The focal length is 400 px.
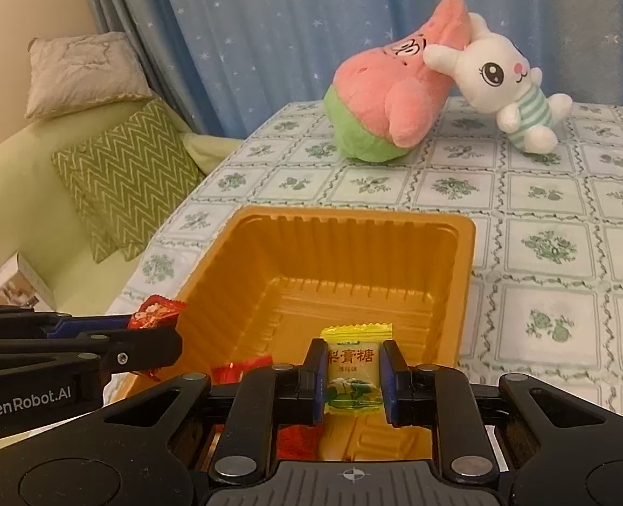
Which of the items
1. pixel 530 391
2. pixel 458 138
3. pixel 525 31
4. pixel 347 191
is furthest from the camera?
pixel 525 31

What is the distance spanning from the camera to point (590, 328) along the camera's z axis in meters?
0.256

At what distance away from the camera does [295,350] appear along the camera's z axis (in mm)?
327

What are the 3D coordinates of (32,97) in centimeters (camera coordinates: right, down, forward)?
(-91.0, -49.0, 99.3)

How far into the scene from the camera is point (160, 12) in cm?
110.0

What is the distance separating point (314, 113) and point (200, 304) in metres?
0.481

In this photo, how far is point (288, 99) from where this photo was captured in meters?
1.076

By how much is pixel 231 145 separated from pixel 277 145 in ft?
1.908

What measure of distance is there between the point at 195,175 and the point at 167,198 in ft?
0.418

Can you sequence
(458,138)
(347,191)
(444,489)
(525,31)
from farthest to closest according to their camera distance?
(525,31) > (458,138) > (347,191) > (444,489)

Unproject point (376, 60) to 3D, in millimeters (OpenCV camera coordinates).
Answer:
(75, -235, 447)

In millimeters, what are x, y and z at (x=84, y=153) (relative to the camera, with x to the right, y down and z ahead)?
(-687, -295, 1049)

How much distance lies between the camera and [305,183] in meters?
0.512

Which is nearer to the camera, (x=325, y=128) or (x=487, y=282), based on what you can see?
(x=487, y=282)

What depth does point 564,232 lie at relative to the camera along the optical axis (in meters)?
0.333

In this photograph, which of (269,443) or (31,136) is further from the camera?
(31,136)

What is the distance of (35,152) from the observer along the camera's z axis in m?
1.012

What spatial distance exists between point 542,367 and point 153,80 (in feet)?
4.654

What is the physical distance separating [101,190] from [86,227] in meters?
0.160

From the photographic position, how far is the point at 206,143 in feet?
4.002

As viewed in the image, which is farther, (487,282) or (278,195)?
(278,195)

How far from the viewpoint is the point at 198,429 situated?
0.078 m

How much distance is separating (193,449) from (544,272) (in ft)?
1.076
